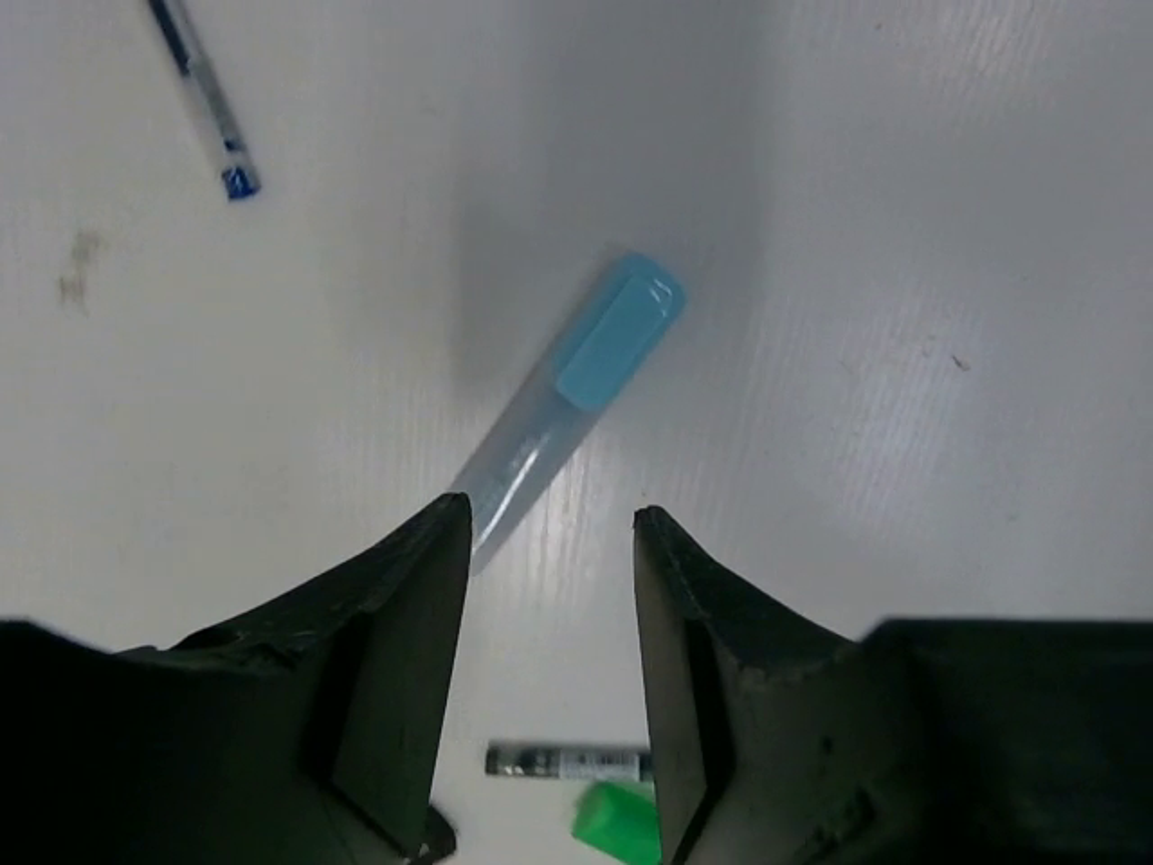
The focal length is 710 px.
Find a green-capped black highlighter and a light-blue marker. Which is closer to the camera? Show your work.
Green-capped black highlighter: at (597, 793), depth ≈ 26.8 cm
Light-blue marker: at (581, 375), depth ≈ 20.7 cm
Depths: 20.7 < 26.8
Closer: light-blue marker
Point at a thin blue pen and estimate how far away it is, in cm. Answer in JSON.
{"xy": [206, 101], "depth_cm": 20.0}
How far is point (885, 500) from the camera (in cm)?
23.3
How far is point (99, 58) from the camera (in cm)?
19.8
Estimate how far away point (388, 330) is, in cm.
22.0
